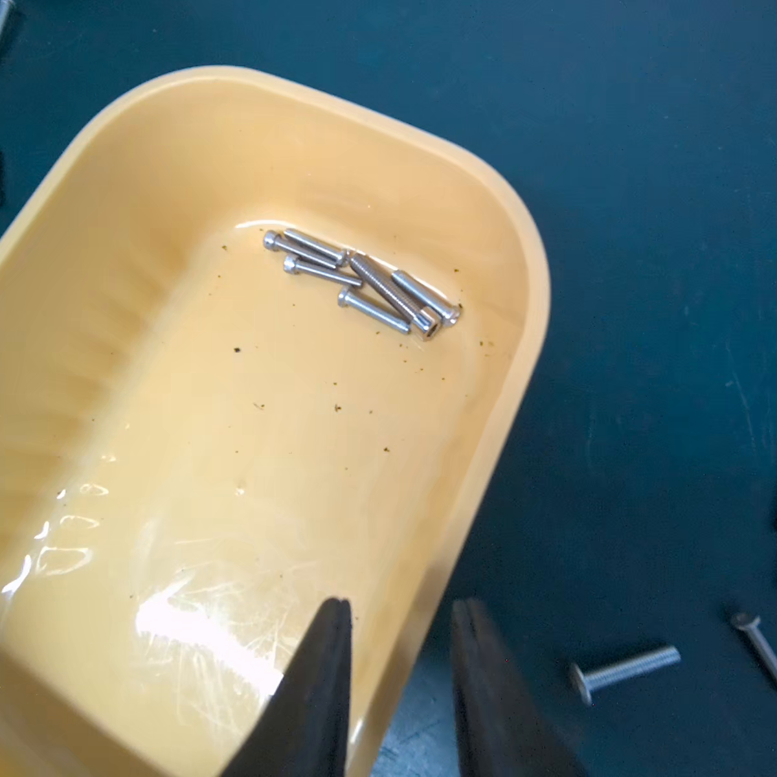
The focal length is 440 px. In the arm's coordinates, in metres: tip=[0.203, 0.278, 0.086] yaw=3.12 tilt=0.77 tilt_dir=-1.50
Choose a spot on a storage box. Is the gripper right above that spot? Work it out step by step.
Storage box: pixel (59, 322)
Where the gripper would land: (388, 619)
Gap right in the image ~ -0.122 m
Gap up in the image ~ 0.085 m
Image right, in the arm's axes = (cos(yaw), sin(yaw)) = (cos(3.12), sin(3.12)) = (-1.000, 0.022)
Image up, in the arm's axes = (-sin(yaw), cos(yaw)) = (-0.022, -1.000)
Move = gap right * image right + gap up * image up = -0.122 * (-1.000, 0.022) + 0.085 * (-0.022, -1.000) = (0.120, -0.088) m
Goal = tip + move = (0.203, 0.278) + (0.120, -0.088) = (0.323, 0.190) m
Length of the move = sqrt(0.120**2 + (-0.088)**2) = 0.149 m
Lined up (within 0.02 m)? 0.149 >= 0.02, so no
